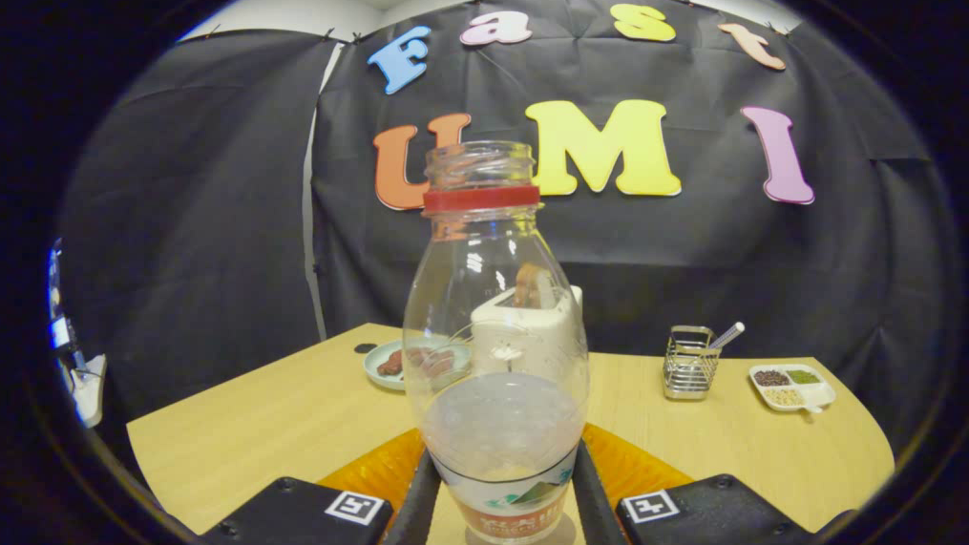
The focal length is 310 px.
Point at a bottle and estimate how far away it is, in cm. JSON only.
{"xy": [493, 330], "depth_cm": 8.3}
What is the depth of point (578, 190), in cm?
63.1
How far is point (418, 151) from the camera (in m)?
0.774
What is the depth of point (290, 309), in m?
0.906
